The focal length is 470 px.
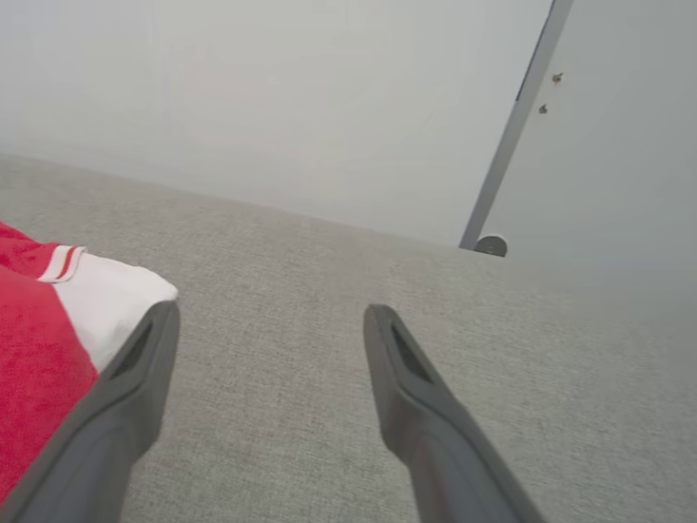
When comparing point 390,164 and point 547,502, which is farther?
point 390,164

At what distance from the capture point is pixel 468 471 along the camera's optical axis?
0.234 feet

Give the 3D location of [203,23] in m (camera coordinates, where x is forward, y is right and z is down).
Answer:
(0.498, -0.163, -0.271)

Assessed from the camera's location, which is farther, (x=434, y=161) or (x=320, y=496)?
(x=434, y=161)

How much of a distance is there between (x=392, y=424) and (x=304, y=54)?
50.7 cm

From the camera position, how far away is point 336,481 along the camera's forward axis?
7.81 inches

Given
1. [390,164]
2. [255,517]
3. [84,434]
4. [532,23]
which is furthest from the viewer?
[390,164]

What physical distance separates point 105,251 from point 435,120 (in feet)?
1.332

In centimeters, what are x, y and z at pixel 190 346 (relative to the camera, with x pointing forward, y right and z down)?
(23.6, -8.2, 4.5)

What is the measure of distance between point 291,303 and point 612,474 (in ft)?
0.578

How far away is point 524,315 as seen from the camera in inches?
13.30

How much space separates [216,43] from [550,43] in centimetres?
36.6

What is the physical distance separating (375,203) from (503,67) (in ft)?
0.695

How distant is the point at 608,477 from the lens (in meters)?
0.238

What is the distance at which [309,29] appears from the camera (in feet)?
1.647

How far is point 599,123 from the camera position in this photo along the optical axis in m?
0.592

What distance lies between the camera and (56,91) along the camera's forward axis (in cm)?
54.2

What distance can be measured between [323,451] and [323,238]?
191 millimetres

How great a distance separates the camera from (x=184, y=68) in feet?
1.728

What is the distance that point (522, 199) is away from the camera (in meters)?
0.656

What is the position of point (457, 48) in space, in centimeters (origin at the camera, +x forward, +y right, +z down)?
(51.1, 11.5, -22.7)

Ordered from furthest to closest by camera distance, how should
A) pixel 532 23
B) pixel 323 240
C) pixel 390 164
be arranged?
pixel 390 164, pixel 532 23, pixel 323 240

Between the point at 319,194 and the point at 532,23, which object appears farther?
the point at 319,194
